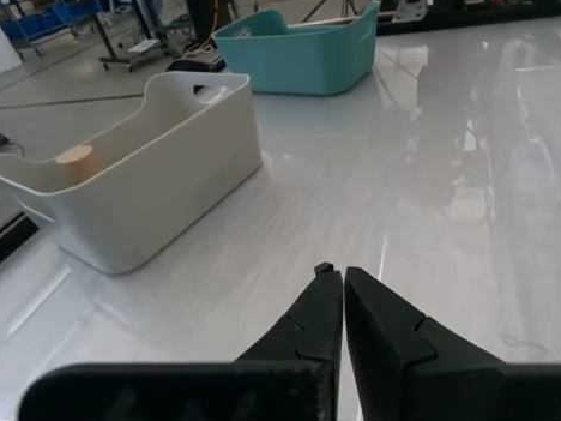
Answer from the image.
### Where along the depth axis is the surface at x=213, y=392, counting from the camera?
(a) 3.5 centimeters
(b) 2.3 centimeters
(a) 3.5 centimeters

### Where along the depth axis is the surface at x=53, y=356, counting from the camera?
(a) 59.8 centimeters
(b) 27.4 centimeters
(b) 27.4 centimeters

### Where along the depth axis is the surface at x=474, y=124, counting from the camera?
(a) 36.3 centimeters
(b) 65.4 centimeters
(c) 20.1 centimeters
(a) 36.3 centimeters

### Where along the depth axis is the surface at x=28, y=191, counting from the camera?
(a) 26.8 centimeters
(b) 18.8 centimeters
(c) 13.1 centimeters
(a) 26.8 centimeters

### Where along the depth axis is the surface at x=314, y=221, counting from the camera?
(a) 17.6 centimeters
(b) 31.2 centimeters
(b) 31.2 centimeters

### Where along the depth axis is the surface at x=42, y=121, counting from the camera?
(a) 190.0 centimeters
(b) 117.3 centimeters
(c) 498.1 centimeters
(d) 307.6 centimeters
(d) 307.6 centimeters

